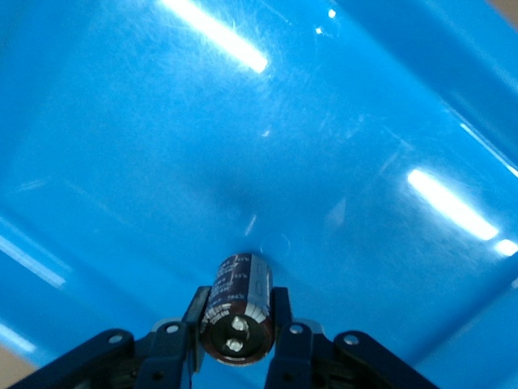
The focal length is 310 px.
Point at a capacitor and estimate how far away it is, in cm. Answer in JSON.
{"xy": [236, 328], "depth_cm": 12.4}
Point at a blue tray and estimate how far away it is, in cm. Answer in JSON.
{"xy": [342, 146], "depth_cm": 15.7}
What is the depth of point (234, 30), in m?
0.146
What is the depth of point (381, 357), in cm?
10.0
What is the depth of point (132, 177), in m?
0.169
